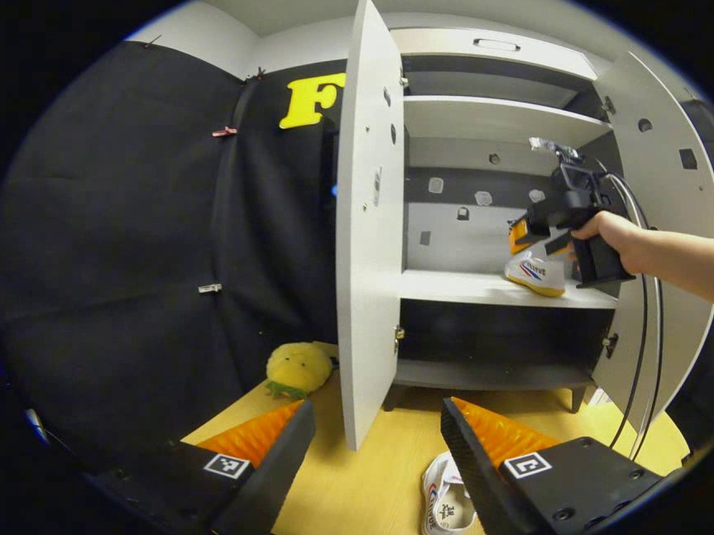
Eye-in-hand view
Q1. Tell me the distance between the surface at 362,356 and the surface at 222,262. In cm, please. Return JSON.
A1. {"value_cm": 83.6}

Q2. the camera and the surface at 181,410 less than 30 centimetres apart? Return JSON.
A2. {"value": false}

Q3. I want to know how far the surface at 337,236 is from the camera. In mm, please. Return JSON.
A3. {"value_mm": 232}

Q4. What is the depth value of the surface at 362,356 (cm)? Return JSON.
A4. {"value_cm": 28.0}

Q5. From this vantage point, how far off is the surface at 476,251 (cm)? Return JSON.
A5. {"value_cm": 66.2}

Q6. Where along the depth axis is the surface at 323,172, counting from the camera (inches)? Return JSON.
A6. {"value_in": 34.5}

